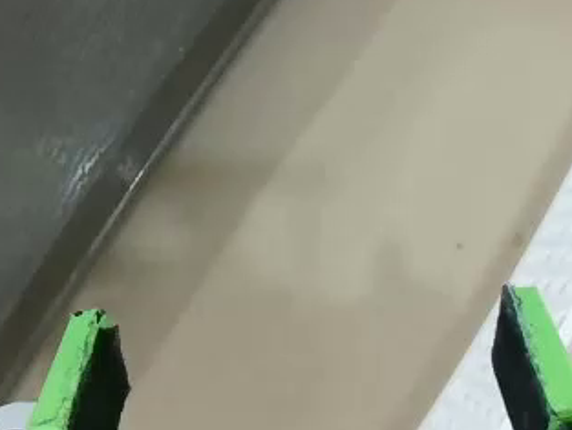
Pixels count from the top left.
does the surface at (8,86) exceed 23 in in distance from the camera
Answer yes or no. No
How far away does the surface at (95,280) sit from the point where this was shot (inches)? Close to 9.6 in.
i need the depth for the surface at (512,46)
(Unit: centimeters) It's roughly 26.4 cm from the lens.
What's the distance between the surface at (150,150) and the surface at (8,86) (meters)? Roughly 0.062 m in a straight line.
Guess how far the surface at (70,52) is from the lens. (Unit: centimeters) Close to 23.9 cm.
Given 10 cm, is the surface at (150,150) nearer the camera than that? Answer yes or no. No
